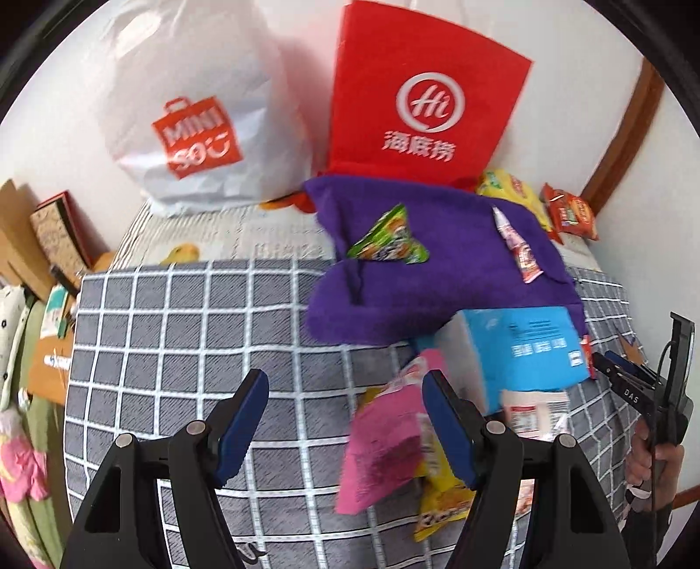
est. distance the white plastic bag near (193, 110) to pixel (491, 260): 39.4 centimeters
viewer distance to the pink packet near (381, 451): 14.3 centimeters
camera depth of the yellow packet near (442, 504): 14.0 centimeters
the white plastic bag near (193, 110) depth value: 18.3 centimeters
